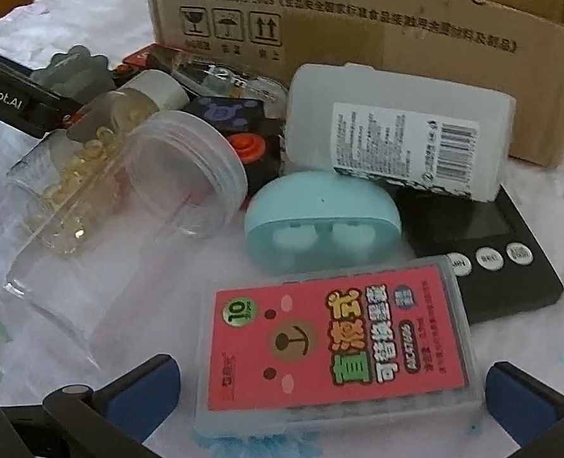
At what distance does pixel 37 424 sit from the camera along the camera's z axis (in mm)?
79

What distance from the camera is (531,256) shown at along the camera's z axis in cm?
16.5

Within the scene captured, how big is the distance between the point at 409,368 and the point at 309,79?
0.11 meters

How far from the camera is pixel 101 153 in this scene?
193 mm

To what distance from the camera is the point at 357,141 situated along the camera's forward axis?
0.559 feet

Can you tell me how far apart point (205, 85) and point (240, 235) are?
0.285 feet

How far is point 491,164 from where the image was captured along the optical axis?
0.501 ft

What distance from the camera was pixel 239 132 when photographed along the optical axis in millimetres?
201

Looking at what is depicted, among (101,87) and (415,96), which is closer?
(415,96)

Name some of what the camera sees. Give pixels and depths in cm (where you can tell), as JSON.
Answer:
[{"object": "clear jar", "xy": [128, 199]}, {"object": "pale blue earbud case", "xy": [322, 222], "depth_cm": 16.9}, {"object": "white bottle", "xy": [398, 129], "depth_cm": 16.2}, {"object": "pink flat case", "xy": [338, 339], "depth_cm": 14.1}, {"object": "black scale", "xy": [490, 256], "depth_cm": 16.6}]

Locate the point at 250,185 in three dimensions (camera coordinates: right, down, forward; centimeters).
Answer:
(-1.3, -1.8, 19.3)

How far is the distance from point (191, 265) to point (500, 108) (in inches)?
5.15

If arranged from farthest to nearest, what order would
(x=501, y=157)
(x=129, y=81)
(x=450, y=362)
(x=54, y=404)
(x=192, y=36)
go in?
(x=192, y=36) → (x=129, y=81) → (x=501, y=157) → (x=450, y=362) → (x=54, y=404)

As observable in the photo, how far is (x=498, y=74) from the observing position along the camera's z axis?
7.43 inches

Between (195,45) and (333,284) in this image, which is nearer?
(333,284)

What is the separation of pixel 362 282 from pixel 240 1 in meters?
0.17

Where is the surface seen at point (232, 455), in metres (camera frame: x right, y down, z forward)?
(-0.017, 0.068, 0.132)

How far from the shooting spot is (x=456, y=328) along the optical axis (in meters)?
0.14
